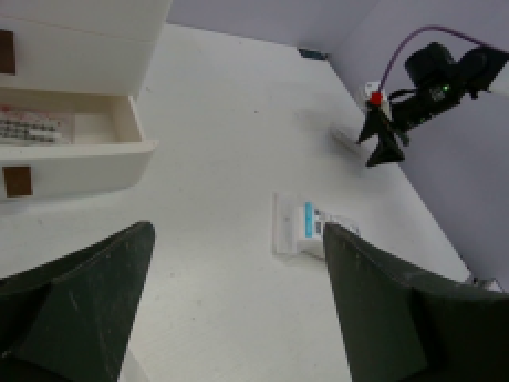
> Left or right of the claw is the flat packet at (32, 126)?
left
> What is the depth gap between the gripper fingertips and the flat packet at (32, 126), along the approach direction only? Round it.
20cm
